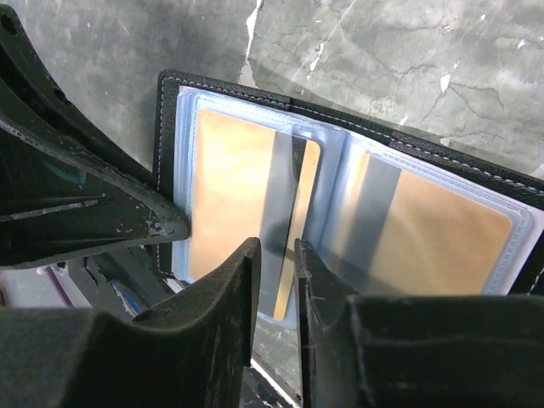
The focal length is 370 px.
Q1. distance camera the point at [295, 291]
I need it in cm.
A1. Estimated at 15.8 cm.

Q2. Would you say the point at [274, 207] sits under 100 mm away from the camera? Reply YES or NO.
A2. NO.

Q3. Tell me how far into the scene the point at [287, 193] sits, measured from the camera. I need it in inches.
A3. That's 5.6 in.

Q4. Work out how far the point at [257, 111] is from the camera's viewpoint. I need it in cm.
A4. Approximately 13.9 cm.

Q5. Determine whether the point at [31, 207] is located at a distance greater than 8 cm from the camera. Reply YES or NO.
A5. YES.

